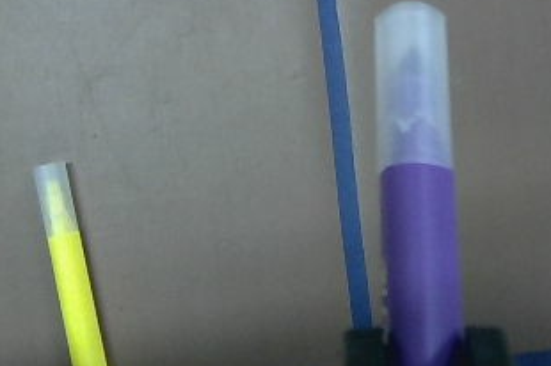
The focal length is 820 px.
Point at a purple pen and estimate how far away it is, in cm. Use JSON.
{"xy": [413, 103], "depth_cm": 17.7}
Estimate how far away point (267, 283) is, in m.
0.42
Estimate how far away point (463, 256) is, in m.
0.43
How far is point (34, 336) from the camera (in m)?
0.42
